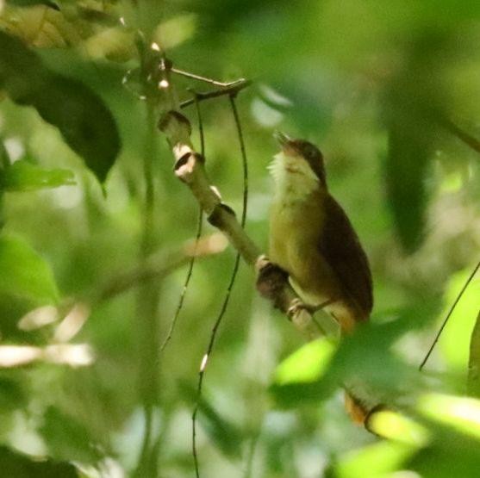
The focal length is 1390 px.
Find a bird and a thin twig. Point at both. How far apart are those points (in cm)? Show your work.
Bird: at (317, 243), depth ≈ 109.3 cm
Thin twig: at (195, 246), depth ≈ 84.9 cm
Difference across the image ≈ 8.8 cm
Depth difference = 109.3 − 84.9 = 24.4 cm
Total distance = √(difference across the image² + depth difference²) = √(8.8² + 24.4²) = 25.9 cm
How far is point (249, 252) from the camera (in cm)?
74.7
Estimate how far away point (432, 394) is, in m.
0.457
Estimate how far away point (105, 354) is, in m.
1.368
